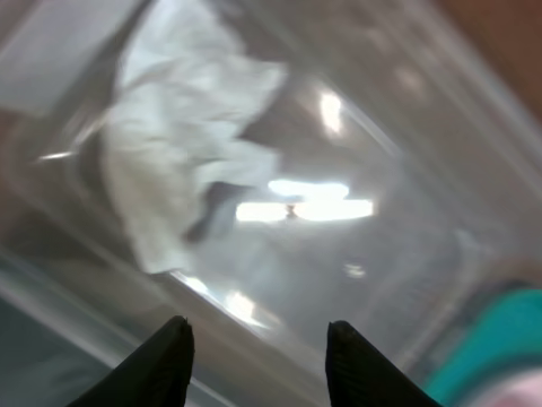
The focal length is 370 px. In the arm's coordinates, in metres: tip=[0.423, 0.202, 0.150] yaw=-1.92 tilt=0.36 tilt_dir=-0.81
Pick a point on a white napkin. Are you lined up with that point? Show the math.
White napkin: at (195, 91)
Going straight down, the gripper lands at: (220, 225)
Offset right in the image ≈ -0.016 m
Offset up in the image ≈ 0.078 m
Image right, in the arm's axes = (cos(yaw), sin(yaw)) = (cos(-1.92), sin(-1.92)) = (-0.342, -0.940)
Image up, in the arm's axes = (-sin(yaw), cos(yaw)) = (0.940, -0.342)
Move = offset right × image right + offset up × image up = -0.016 × (-0.342, -0.940) + 0.078 × (0.940, -0.342) = (0.079, -0.012) m
Target = tip + move = (0.423, 0.202) + (0.079, -0.012) = (0.502, 0.190) m
Distance to move = √(0.079² + (-0.012)²) = 0.080 m
Lined up (within 0.02 m)? 0.080 ≥ 0.02, so no
